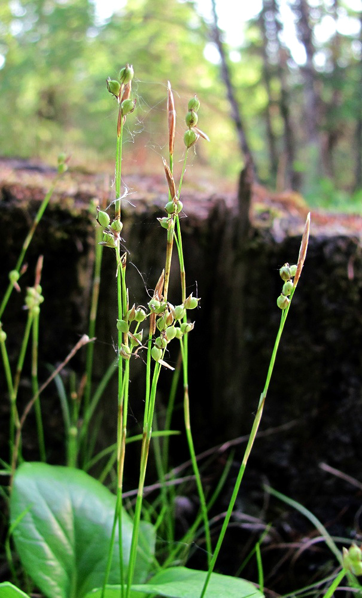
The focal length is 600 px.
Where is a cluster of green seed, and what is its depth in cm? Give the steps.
Location: (163, 325)
Endpoints: (119, 348), (199, 299)
Size in the image = √((199 - 119)² + (348 - 299)²) = 94 px
True size ≈ 1.9 cm
Depth = focal length · true size / size in the image = 600 · 1.9 / 94 = 12.1 cm
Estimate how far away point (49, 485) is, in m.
0.19
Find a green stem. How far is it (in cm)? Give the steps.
Location: (191, 447)
Endpoints: (183, 336), (209, 566)
Size in the image = √((209 - 183)² + (566 - 336)²) = 231 px
True size ≈ 6.2 cm
Depth = focal length · true size / size in the image = 600 · 6.2 / 231 = 16.1 cm
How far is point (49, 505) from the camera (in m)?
0.18
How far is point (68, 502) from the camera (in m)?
0.19
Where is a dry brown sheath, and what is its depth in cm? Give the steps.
Location: (171, 118)
Endpoints: (169, 81), (172, 155)
Size in the image = √((172 - 169)² + (155 - 81)²) = 74 px
True size ≈ 1.5 cm
Depth = focal length · true size / size in the image = 600 · 1.5 / 74 = 12.2 cm
